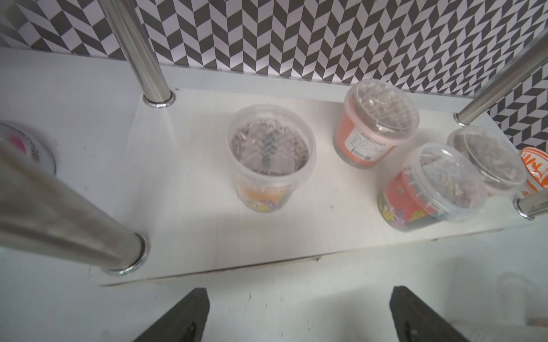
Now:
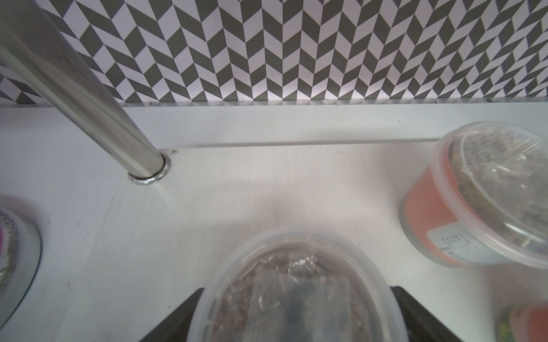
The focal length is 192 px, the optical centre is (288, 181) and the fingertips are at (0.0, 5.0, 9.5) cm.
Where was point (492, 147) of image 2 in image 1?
[374, 93]
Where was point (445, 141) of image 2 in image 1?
[350, 90]
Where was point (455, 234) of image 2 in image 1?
[355, 136]
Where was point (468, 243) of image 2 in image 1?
[360, 140]
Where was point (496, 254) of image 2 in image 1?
[372, 142]
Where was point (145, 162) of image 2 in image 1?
[160, 90]
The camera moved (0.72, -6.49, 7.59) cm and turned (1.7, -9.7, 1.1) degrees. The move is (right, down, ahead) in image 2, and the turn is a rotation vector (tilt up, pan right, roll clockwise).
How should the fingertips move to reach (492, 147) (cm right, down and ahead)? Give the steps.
Match in image 1: (374, 93)
Lens distortion: small
Corrected for the turn = (374, 93) rotated by (-1.7, 9.7, -1.1) degrees = (413, 90)
Disparity in x = 413 - 492 = -79 px
Pixels from centre = 413 - 288 = 125 px
Depth = (focal length * move right - pixels from centre * move ahead) / disparity = (192 * 0.72 - 125 * 7.59) / (-79) = (138.24 - 948.75) / (-79) = -810.51 / (-79) = 10.3 cm
Right of the camera = (x - centre x) * depth / focal length = (492 - 288) * 10.3 / 192 = 10.9 cm
Down from the camera = (y - centre y) * depth / focal length = (147 - 181) * 10.3 / 192 = -1.8 cm
From the fingertips = (right, down, depth) - fingertips = (10.9, -1.8, 10.3) - (0.0, 5.0, 9.5) = (10.9, -6.8, 0.8) cm
If I closed now, would that point be between the fingertips? no
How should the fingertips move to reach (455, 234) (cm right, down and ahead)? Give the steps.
Match in image 1: (355, 136)
Lens distortion: small
Corrected for the turn = (355, 136) rotated by (-1.7, 9.7, -1.1) degrees = (393, 137)
Disparity in y = 137 - 234 = -97 px
Pixels from centre = 137 - 181 = -44 px
Depth = (focal length * move down - pixels from centre * move ahead) / disparity = (192 * (-6.49) - (-44) * 7.59) / (-97) = (-1246.08 - (-333.96)) / (-97) = -912.12 / (-97) = 9.4 cm
Right of the camera ≈ 8.2 cm
Down from the camera ≈ 2.4 cm
From the fingertips = (right, down, depth) - fingertips = (8.2, 2.4, 9.4) - (0.0, 5.0, 9.5) = (8.2, -2.6, -0.1) cm
If I closed now, would that point be between the fingertips? no
